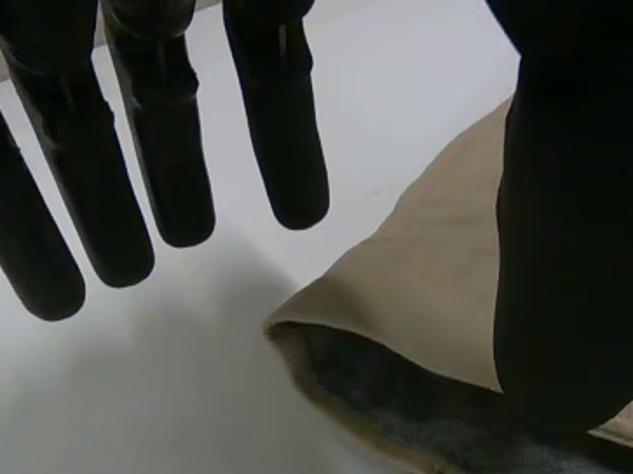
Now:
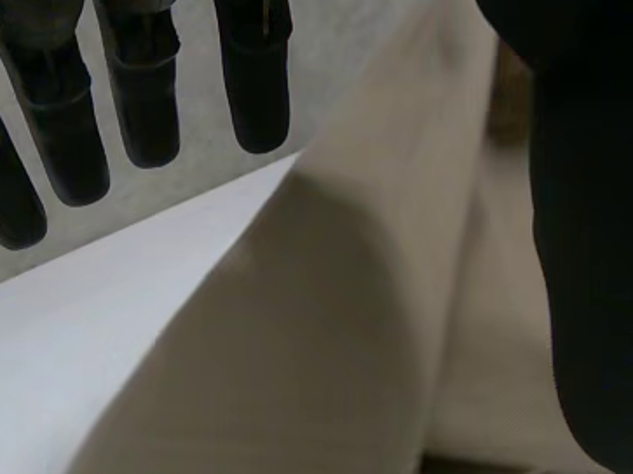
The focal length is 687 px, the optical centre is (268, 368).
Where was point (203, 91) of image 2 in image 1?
out of view
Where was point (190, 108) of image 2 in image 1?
out of view
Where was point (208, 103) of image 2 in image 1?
out of view
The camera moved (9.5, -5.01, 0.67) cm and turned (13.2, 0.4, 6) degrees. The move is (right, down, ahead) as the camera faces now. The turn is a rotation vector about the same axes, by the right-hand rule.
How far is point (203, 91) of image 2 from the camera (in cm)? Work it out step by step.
In image 1: out of view, so can't triangulate
Depth by eye ≈ 57.5 cm
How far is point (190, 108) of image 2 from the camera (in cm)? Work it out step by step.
In image 1: out of view, so can't triangulate
Depth by eye ≈ 57.7 cm
